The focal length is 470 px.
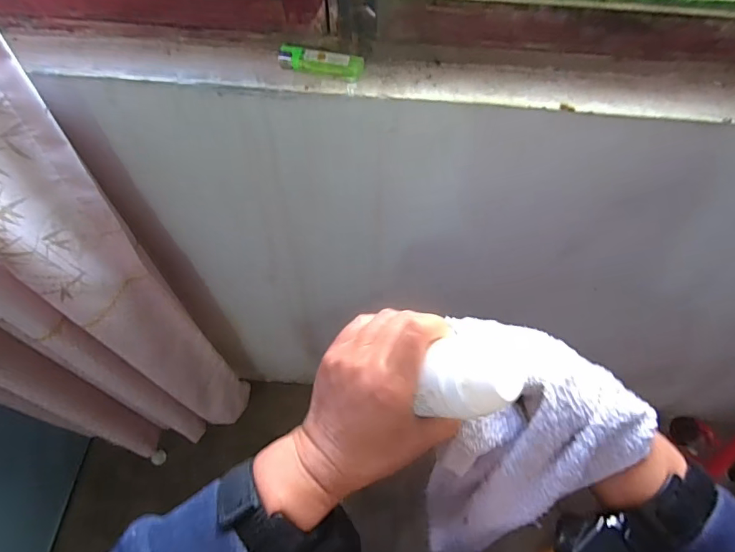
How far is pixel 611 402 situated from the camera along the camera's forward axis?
11.35 inches

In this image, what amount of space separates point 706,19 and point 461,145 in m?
0.23

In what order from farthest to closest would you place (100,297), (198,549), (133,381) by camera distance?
1. (133,381)
2. (100,297)
3. (198,549)

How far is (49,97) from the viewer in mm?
451

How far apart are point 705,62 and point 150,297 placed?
0.69 meters

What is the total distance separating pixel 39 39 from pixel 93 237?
0.658 ft

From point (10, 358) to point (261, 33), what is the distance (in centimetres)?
52.2

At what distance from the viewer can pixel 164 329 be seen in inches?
27.85

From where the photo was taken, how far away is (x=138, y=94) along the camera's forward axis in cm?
44.9

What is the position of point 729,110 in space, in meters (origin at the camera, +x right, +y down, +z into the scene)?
(0.331, -0.151, 0.422)

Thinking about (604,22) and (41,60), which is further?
(41,60)

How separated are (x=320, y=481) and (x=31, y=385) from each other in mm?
588

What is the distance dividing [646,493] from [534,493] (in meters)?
0.07

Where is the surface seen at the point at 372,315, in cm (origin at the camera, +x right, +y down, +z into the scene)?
(0.3, 2.7, 31.7)

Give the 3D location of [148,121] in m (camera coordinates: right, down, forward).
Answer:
(-0.227, -0.159, 0.482)

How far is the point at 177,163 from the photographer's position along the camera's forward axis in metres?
0.54

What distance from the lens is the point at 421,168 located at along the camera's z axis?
503 mm

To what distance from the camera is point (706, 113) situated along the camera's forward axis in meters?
0.42

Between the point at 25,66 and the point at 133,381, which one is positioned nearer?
the point at 25,66

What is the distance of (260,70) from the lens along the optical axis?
0.44 metres

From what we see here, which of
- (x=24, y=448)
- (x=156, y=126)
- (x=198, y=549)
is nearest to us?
(x=198, y=549)

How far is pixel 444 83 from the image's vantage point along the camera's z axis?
0.43m

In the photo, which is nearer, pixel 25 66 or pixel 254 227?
pixel 25 66
